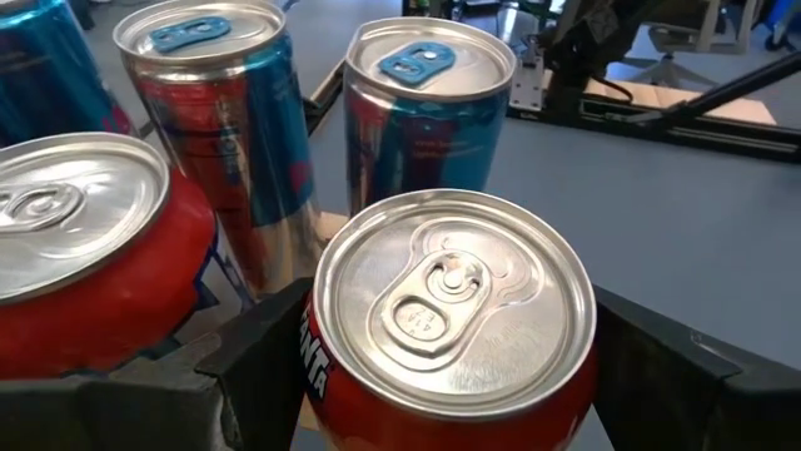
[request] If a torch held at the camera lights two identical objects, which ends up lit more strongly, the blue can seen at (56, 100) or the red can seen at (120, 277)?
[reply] the red can
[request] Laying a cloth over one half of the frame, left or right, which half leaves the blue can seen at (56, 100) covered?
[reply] left
